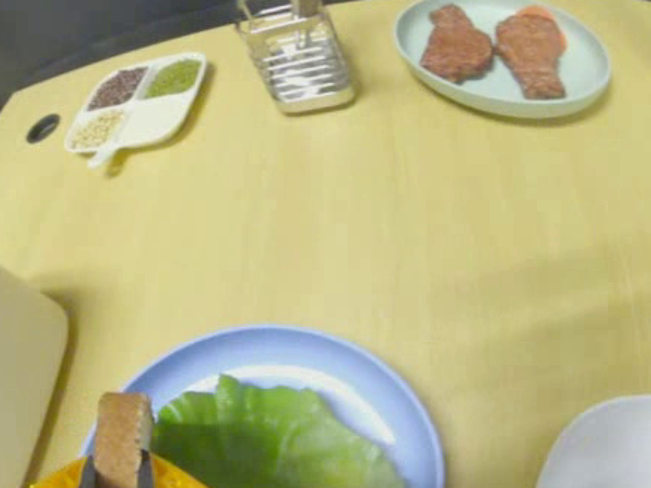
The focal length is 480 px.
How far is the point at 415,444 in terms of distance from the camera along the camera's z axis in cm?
22.4

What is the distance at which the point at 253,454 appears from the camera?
0.223 meters

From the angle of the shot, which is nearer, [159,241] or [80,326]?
[80,326]

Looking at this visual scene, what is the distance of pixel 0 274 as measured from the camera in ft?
0.832

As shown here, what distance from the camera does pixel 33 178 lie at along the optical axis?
46.8 cm

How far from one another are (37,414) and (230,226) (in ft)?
0.687

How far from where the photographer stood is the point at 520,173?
1.094ft

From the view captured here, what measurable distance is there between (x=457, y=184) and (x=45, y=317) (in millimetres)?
311

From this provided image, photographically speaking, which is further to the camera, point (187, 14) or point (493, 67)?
point (187, 14)

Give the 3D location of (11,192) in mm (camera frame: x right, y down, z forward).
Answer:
(-347, -74, 462)

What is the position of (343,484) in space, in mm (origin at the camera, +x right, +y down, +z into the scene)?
(19, 127, 208)

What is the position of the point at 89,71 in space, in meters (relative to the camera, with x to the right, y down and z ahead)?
(-0.314, -0.296, 0.602)

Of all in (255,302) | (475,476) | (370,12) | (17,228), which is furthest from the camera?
(370,12)

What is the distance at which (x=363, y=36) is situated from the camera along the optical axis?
0.473 m

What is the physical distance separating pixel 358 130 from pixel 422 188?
3.37 inches

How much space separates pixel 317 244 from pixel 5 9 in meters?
0.680

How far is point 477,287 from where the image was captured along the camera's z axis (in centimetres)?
29.0

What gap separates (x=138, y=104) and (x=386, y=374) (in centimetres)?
40.1

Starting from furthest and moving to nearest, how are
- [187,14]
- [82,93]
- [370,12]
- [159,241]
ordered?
[187,14]
[82,93]
[370,12]
[159,241]

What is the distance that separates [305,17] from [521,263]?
0.807 ft

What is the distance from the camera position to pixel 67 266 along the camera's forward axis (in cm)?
36.3

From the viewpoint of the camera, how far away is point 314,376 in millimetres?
258

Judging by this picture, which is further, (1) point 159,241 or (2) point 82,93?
(2) point 82,93
